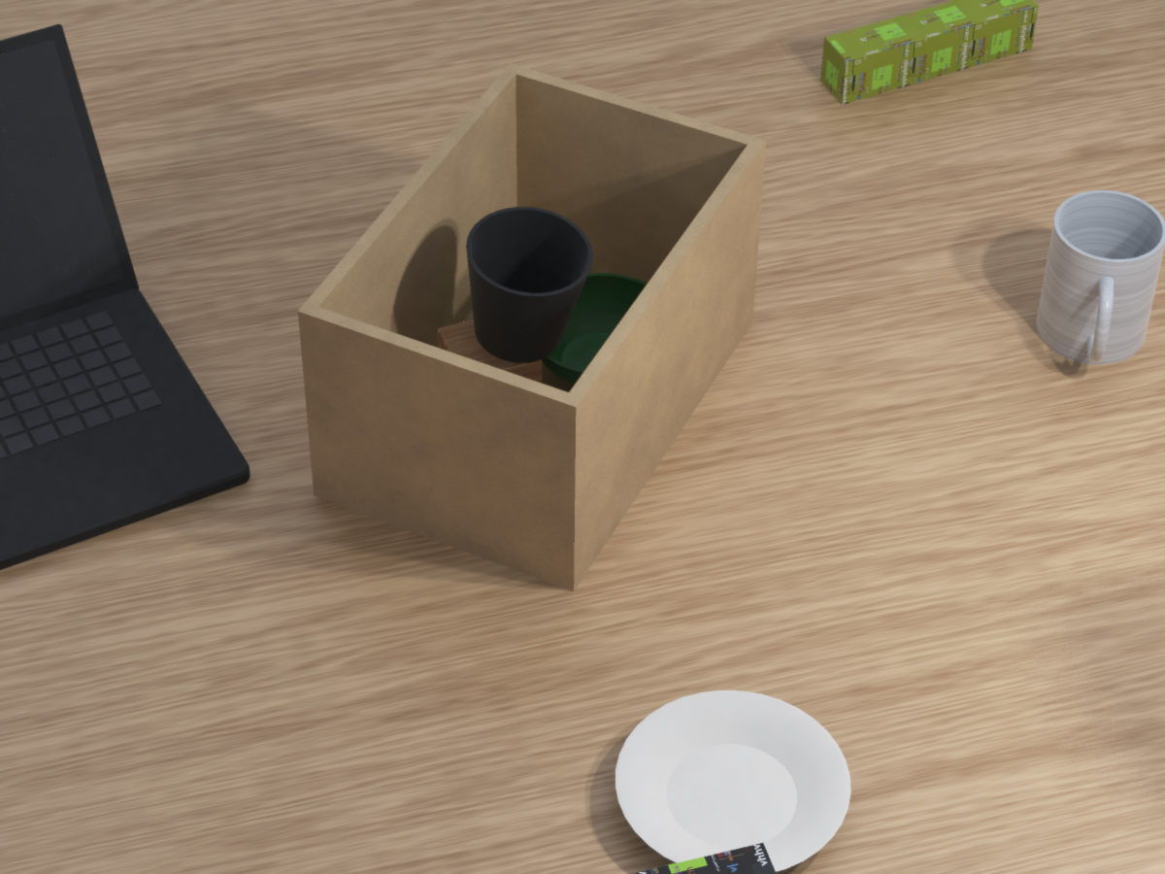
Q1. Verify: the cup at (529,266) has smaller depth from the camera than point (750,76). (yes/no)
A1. yes

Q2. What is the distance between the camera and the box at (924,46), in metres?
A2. around 2.15 m

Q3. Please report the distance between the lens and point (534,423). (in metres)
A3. around 1.68 m

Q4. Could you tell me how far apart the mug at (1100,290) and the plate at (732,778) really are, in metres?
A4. around 0.47 m

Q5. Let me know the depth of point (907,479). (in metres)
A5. around 1.85 m

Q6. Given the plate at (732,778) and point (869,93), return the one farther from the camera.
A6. point (869,93)

